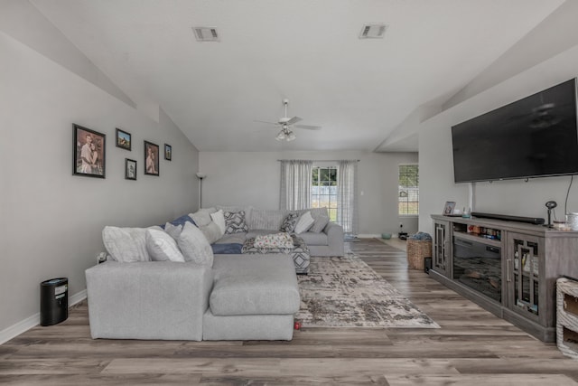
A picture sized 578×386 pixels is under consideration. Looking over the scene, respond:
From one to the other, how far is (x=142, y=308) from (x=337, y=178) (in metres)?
6.06

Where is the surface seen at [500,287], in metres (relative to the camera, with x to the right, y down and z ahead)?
(2.01, 0.90, 2.62)

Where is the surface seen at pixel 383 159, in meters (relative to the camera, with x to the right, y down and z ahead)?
(2.57, -0.91, 7.51)

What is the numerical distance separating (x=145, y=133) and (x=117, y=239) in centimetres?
285

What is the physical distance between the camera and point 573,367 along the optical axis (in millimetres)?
1808

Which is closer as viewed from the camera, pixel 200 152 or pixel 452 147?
pixel 452 147

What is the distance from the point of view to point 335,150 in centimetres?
748

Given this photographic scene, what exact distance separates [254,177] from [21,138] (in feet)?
17.7

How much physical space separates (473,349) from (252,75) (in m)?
3.97

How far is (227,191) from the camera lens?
7574 millimetres

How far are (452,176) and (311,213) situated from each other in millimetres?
2497

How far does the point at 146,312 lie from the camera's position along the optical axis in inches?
81.7

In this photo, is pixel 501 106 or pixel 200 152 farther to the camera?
pixel 200 152

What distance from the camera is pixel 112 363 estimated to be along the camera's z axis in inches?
72.1

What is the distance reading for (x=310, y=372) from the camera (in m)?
1.74

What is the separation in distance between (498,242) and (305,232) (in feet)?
9.89

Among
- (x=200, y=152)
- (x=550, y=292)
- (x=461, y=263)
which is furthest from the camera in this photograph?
(x=200, y=152)

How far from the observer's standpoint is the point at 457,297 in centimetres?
304

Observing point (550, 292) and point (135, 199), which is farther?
point (135, 199)

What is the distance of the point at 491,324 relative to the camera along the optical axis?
94.3 inches

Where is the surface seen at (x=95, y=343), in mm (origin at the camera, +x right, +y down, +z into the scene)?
(-1465, 1134, 2082)

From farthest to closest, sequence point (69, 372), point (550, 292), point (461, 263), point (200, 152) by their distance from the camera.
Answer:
point (200, 152) → point (461, 263) → point (550, 292) → point (69, 372)

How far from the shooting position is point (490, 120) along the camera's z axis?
3.10 m
